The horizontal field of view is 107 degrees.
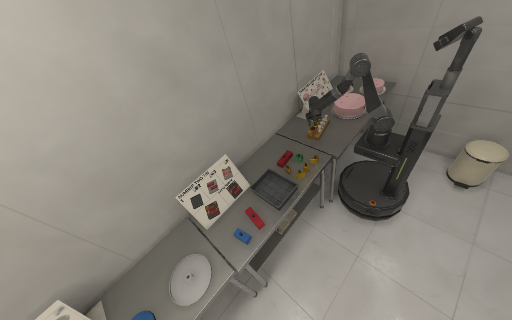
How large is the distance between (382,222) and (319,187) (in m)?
0.659

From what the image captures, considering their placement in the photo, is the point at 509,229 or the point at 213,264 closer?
the point at 213,264

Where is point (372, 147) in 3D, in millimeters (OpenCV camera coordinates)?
(841, -90, 1374)

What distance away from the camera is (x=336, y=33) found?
185.3 cm

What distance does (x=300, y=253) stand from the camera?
5.619 feet

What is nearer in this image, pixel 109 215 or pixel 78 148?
pixel 78 148

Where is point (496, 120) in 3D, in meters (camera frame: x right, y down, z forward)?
(1.966, -0.323, 1.556)

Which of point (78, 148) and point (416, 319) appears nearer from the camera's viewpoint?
point (78, 148)

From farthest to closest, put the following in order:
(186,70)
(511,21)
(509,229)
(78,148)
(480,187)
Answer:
(480,187) → (509,229) → (511,21) → (186,70) → (78,148)

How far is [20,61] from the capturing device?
1.995 ft

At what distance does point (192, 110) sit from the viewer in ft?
3.581

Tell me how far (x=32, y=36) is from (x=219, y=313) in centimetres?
194.9

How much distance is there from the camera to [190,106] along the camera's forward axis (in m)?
1.074

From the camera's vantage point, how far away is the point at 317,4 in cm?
150.0

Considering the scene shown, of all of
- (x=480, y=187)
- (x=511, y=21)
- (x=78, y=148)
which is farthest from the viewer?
(x=480, y=187)

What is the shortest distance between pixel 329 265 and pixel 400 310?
0.501 meters

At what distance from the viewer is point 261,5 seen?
114.9 centimetres

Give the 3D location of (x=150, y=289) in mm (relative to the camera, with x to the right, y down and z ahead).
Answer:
(-602, 739, 1086)

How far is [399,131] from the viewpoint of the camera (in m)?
2.154

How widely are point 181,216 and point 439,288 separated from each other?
6.217 ft

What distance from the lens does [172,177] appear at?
3.828 ft

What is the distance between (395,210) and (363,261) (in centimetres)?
49.8

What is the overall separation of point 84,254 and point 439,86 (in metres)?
2.000
